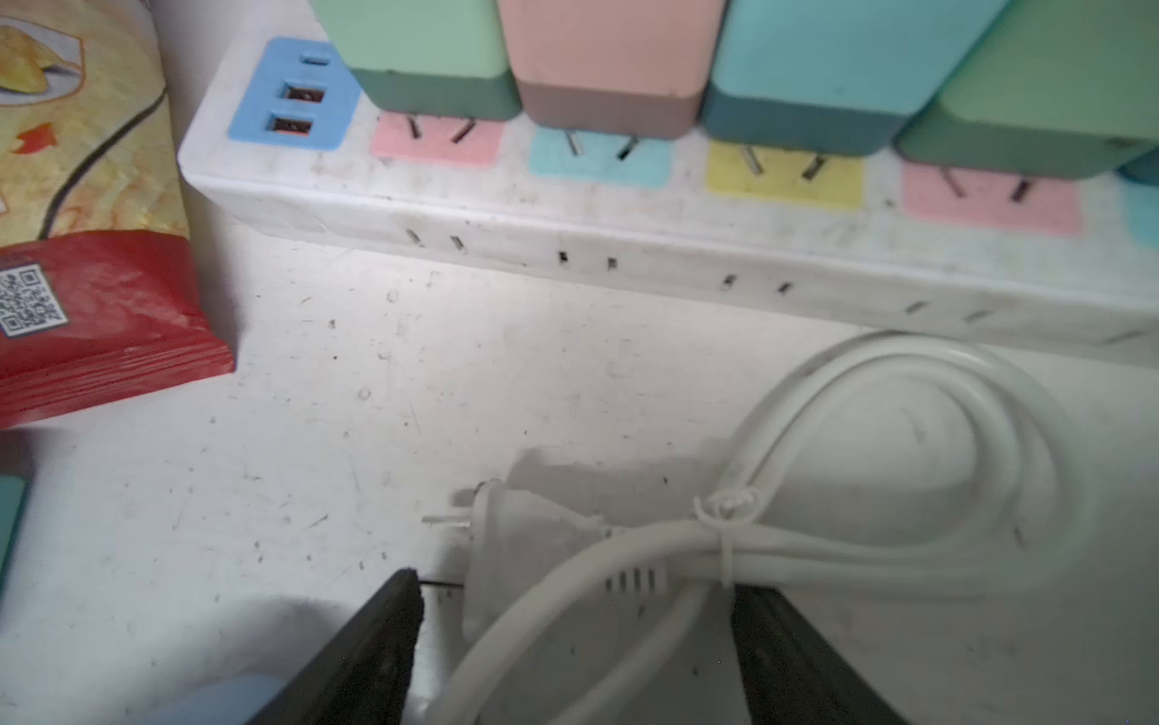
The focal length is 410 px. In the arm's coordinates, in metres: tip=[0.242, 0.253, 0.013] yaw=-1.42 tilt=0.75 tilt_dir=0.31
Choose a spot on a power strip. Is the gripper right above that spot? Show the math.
Power strip: pixel (1048, 283)
Where the gripper would land: (577, 581)
Offset right in the image: about 0.100 m
Offset up in the image: about 0.059 m
Image right, in the arm's axes = (cos(yaw), sin(yaw)) = (cos(-1.42), sin(-1.42)) = (0.150, -0.989)
Image up, in the arm's axes = (-sin(yaw), cos(yaw)) = (0.989, 0.150)
Move = offset right * image right + offset up * image up = 0.100 * (0.150, -0.989) + 0.059 * (0.989, 0.150) = (0.073, -0.090) m
New position = tip + move = (0.242, 0.253) + (0.073, -0.090) = (0.315, 0.163) m
Length of the move = sqrt(0.073^2 + (-0.090)^2) = 0.116 m
Lined up (within 0.02 m)? 0.116 >= 0.02, so no
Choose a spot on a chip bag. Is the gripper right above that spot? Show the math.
Chip bag: pixel (106, 336)
Where the gripper would land: (577, 581)
Offset right in the image: about -0.130 m
Offset up in the image: about 0.059 m
Image right, in the arm's axes = (cos(yaw), sin(yaw)) = (cos(-1.42), sin(-1.42)) = (0.150, -0.989)
Image up, in the arm's axes = (-sin(yaw), cos(yaw)) = (0.989, 0.150)
Move = offset right * image right + offset up * image up = -0.130 * (0.150, -0.989) + 0.059 * (0.989, 0.150) = (0.039, 0.137) m
New position = tip + move = (0.242, 0.253) + (0.039, 0.137) = (0.281, 0.390) m
Length of the move = sqrt(0.039^2 + 0.137^2) = 0.142 m
Lined up (within 0.02 m)? 0.142 >= 0.02, so no
